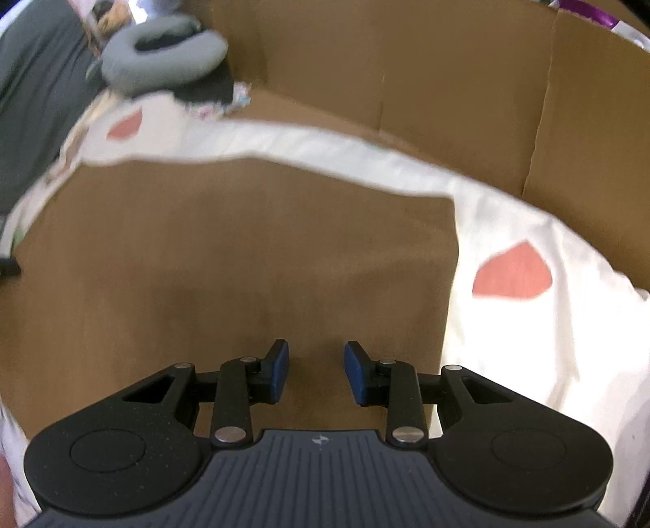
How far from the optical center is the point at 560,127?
171mm

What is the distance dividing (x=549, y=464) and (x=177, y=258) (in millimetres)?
270

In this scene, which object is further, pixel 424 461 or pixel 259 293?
pixel 259 293

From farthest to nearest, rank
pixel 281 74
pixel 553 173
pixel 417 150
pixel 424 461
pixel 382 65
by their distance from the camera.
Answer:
pixel 281 74
pixel 417 150
pixel 382 65
pixel 553 173
pixel 424 461

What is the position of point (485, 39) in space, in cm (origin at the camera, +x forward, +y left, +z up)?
(17.9, -14.6, 21.1)

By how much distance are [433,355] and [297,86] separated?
0.463 m

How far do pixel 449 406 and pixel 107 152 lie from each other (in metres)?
0.545

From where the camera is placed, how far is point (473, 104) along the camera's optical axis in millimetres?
239

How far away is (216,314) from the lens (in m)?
0.205

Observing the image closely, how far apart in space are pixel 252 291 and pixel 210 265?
0.157 ft

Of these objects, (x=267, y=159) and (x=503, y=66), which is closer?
(x=503, y=66)

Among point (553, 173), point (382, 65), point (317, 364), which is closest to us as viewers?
point (317, 364)

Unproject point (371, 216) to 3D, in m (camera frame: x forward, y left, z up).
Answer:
(0.243, -0.041, 0.048)

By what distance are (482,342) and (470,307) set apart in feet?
0.090

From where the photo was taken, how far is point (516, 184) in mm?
251

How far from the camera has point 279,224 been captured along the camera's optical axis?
0.811ft

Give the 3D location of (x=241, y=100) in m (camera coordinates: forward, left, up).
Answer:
(0.503, 0.152, 0.336)

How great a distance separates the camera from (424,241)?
8.72 inches

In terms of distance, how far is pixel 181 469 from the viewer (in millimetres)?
44

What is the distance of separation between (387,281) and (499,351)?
0.091 m

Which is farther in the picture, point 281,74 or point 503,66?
point 281,74

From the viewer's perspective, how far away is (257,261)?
227 mm

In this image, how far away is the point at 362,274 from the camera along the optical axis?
0.690 ft
